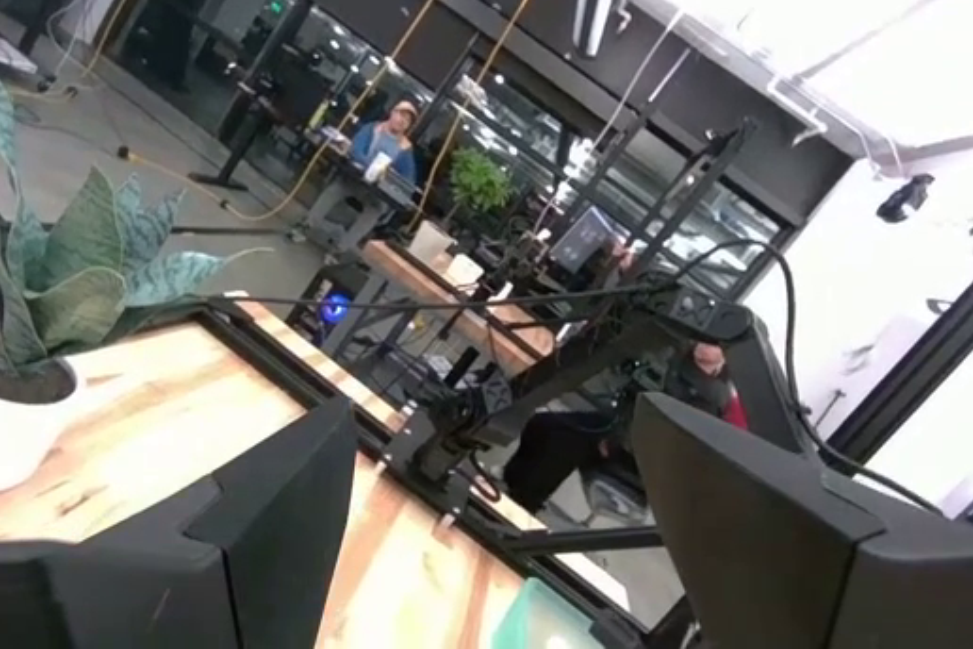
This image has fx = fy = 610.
The potted plant near 80,278, relative to the gripper: left side or right side? -> left
